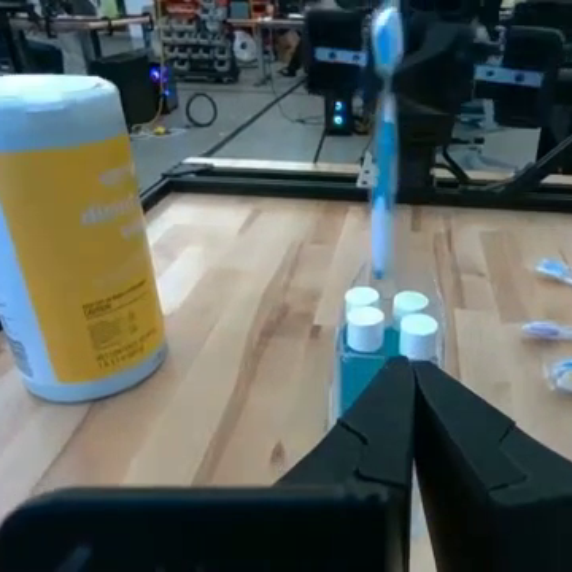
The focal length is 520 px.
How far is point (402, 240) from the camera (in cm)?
64.8
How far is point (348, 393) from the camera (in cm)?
33.5
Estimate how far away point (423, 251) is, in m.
0.62
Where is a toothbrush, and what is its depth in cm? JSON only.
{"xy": [552, 269], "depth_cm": 58.2}
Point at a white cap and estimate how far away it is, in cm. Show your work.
Pixel: (364, 318)
Endpoints: (365, 307), (365, 351)
Apparent size = 351 - 307 = 44 px
True size ≈ 2.8 cm
Depth = focal length · true size / apparent size = 520 · 2.8 / 44 = 33.1 cm
